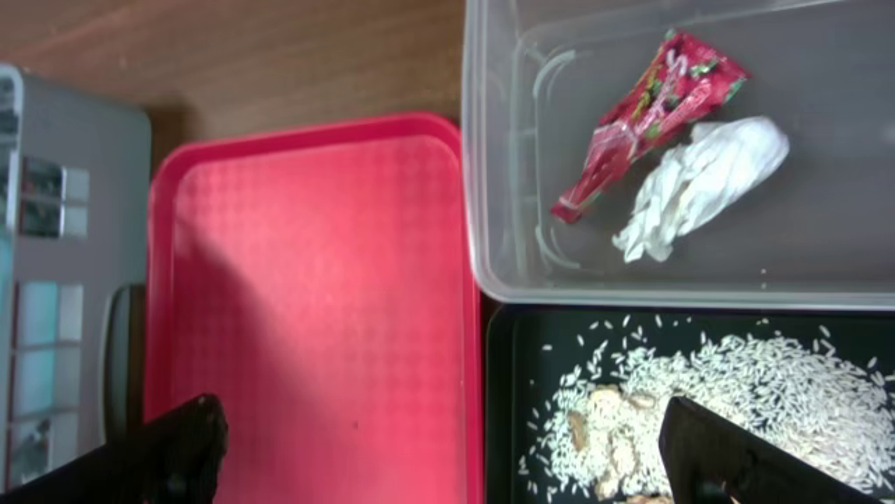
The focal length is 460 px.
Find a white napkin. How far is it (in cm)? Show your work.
Pixel: (709, 170)
Edge pixels: (667, 151), (717, 213)
Size in pixels = √((717 - 667)² + (213 - 151)²) = 80 px
True size ≈ 4.5 cm
Distance from the camera = focal length × true size / size in pixels = 460 × 4.5 / 80 = 25.9 cm
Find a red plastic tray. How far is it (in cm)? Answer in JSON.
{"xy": [315, 294], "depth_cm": 35.8}
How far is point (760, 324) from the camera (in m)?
0.266
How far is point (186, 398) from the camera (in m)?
0.392
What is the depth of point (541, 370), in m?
0.303
